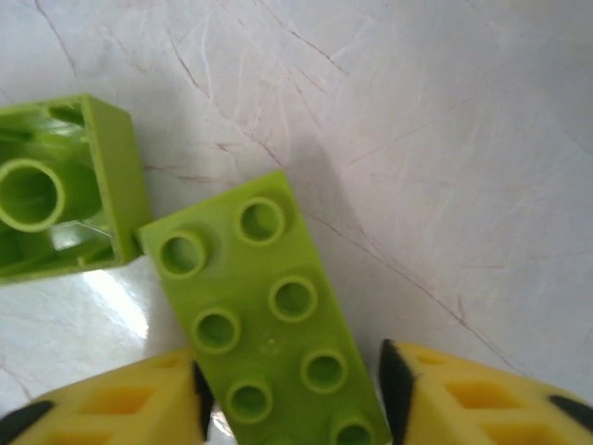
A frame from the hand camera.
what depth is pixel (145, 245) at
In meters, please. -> about 0.070 meters
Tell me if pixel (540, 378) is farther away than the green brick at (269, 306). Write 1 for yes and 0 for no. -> 1
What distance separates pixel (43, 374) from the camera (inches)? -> about 3.7 inches
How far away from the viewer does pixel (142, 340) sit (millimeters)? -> about 93 millimeters
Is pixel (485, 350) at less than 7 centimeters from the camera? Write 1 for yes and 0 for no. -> 0
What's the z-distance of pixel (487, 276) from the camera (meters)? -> about 0.094 meters
